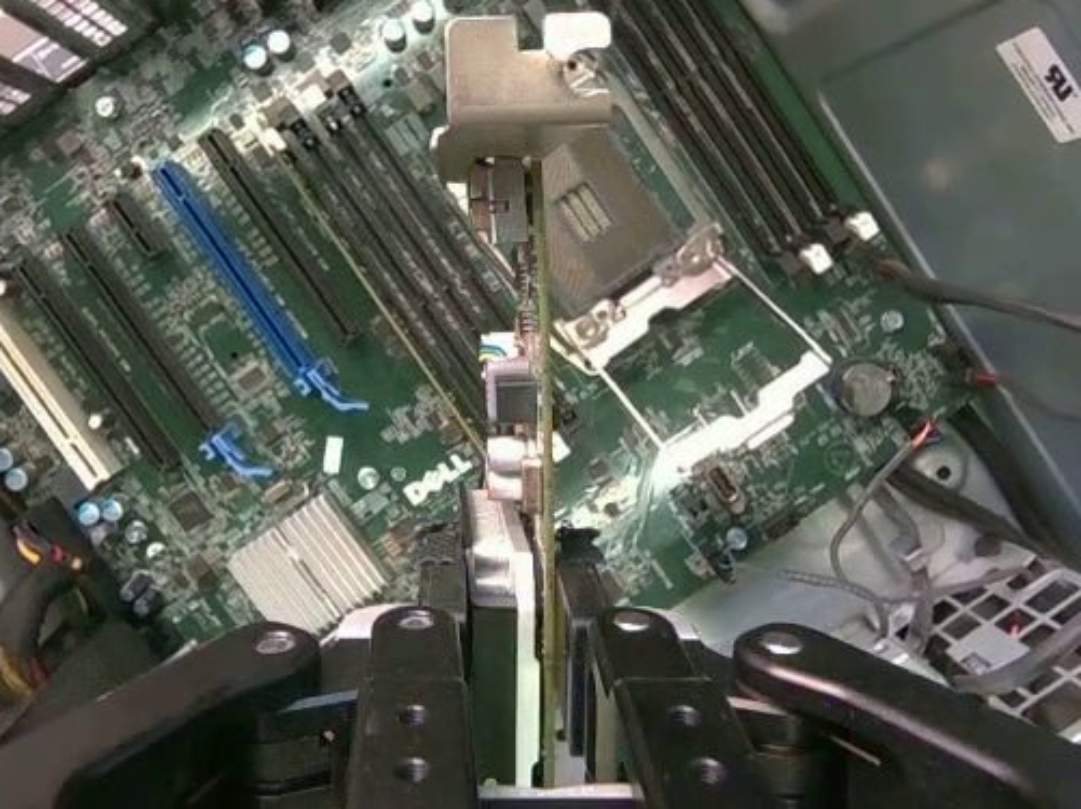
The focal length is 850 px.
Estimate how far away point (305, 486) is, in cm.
31.0
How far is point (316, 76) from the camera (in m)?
0.30
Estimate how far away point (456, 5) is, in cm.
30.4
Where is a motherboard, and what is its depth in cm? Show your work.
Position in the image: (216, 300)
Edges: (92, 538), (767, 50)
Span in pixels = sqrt((767 - 92)^2 + (538 - 50)^2) = 833 px
Physical span: about 30.3 cm
Distance from the camera = focal length * physical span / span in pixels = 850 * 30.3 / 833 = 30.9 cm
